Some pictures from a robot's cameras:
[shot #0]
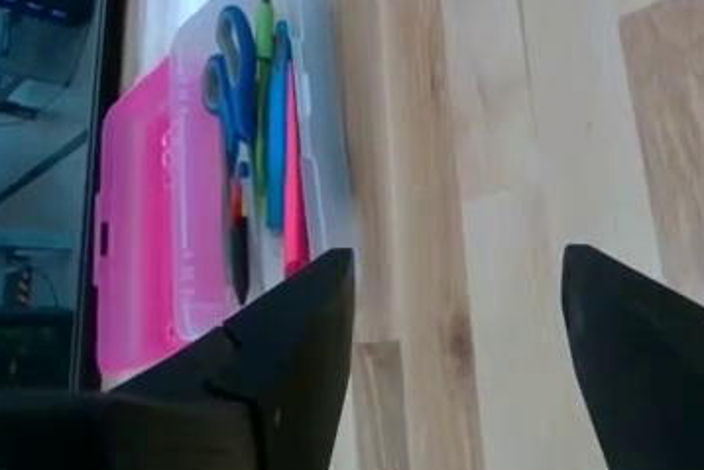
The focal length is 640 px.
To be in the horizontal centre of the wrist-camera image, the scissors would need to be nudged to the right.
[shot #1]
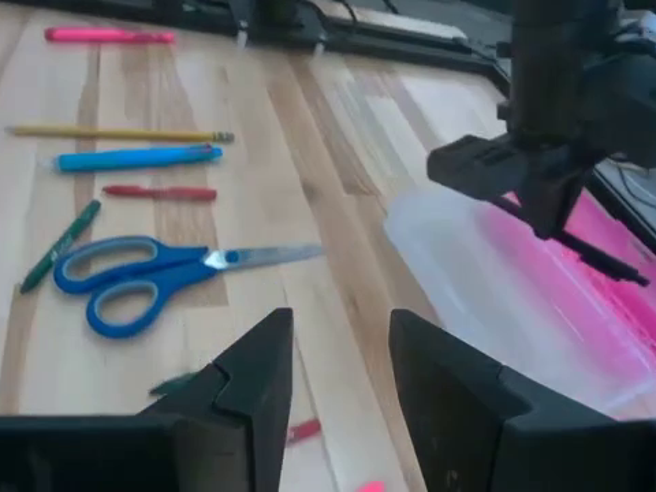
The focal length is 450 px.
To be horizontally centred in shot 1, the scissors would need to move right.
